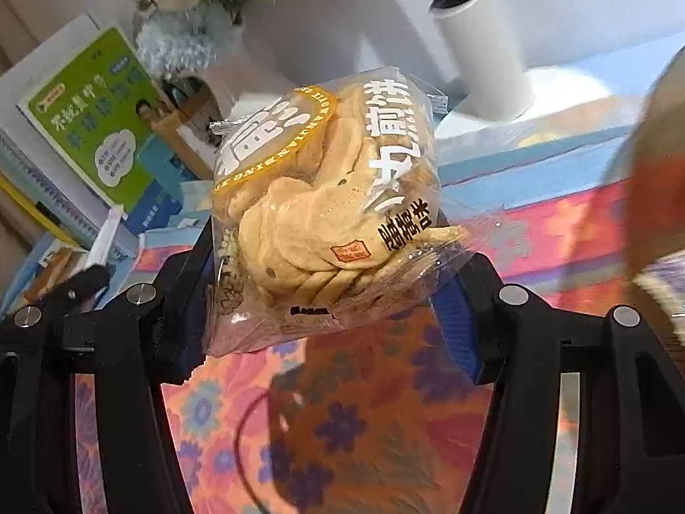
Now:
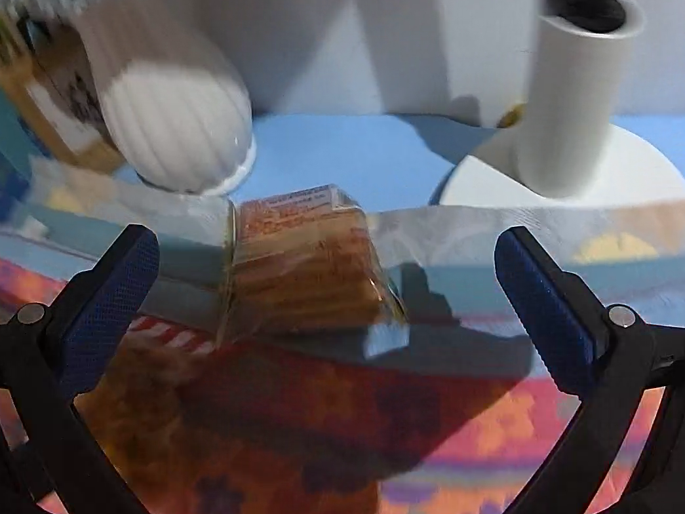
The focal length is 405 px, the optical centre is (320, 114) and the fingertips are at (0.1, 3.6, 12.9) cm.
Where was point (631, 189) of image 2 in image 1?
[558, 103]
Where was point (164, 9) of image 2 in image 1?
[253, 63]
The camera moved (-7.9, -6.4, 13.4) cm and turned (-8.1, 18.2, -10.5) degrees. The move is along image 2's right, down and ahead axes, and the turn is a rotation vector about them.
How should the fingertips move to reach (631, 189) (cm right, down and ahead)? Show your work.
Same point in image 1: (558, 103)
Lens distortion: too large to triangulate
Estimated depth ~ 16.6 cm
Right of the camera ~ 16.6 cm
Down from the camera ~ 4.1 cm
Offset = (right, down, depth) - fingertips = (16.6, 4.1, 16.6) - (0.1, 3.6, 12.9) = (16.5, 0.5, 3.7) cm
Between the fingers? no
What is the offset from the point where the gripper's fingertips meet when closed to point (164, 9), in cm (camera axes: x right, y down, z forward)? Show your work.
Same point in image 1: (253, 63)
Lens distortion: too large to triangulate
Estimated depth ~ 18.5 cm
Right of the camera ~ -7.7 cm
Down from the camera ~ -5.2 cm
Offset = (right, down, depth) - fingertips = (-7.7, -5.2, 18.5) - (0.1, 3.6, 12.9) = (-7.8, -8.8, 5.6) cm
Between the fingers? no
